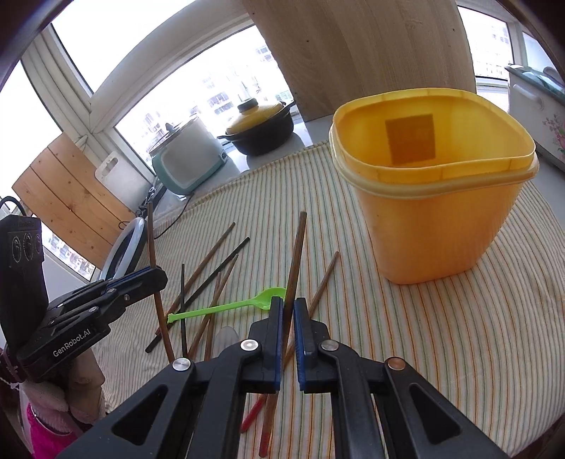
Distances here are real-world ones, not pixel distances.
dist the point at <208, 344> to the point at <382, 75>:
63.9 cm
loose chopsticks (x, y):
<208, 279>
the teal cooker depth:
45.0 cm
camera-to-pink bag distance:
pink bag not found
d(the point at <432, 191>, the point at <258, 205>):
29.4 cm
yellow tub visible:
1
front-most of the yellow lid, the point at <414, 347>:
the point at <414, 347>
